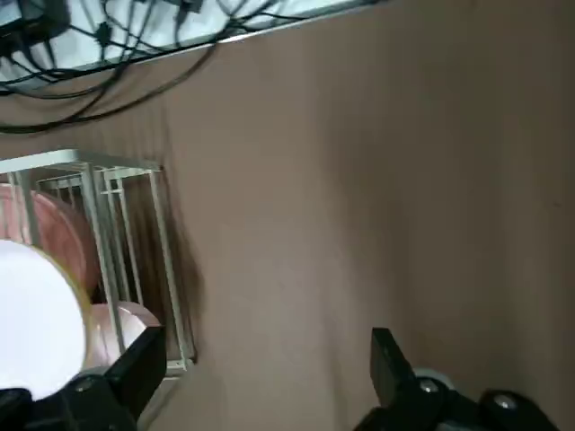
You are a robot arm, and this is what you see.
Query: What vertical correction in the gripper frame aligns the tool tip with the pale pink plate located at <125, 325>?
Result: Go 0.100 metres down.
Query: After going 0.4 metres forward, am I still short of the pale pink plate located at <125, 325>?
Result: no
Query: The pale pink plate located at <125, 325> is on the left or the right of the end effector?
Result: Left for the pale pink plate located at <125, 325>.
